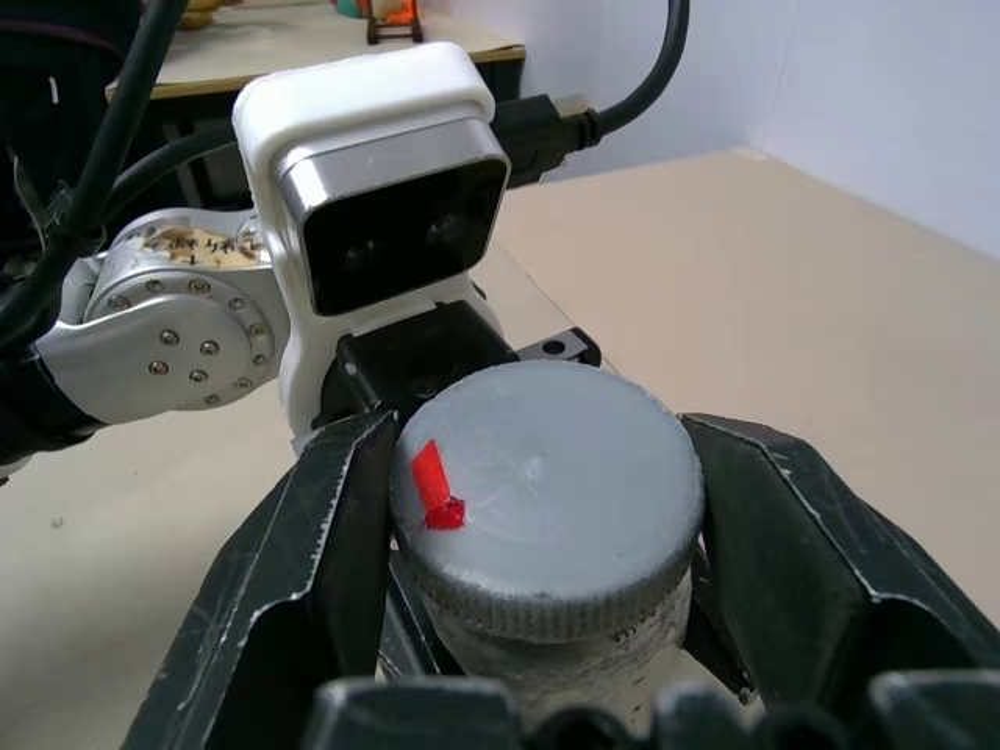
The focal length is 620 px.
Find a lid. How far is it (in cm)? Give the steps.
Location: (547, 492)
Opposite edges: (392, 501), (702, 501)
Size in pixels = 702 - 392 = 310 px
Real size ≈ 4.3 cm
Depth = focal length × real size / size in pixels = 620 × 4.3 / 310 = 8.6 cm
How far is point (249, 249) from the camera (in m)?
0.19
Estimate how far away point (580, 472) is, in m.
0.09
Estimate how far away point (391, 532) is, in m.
0.09
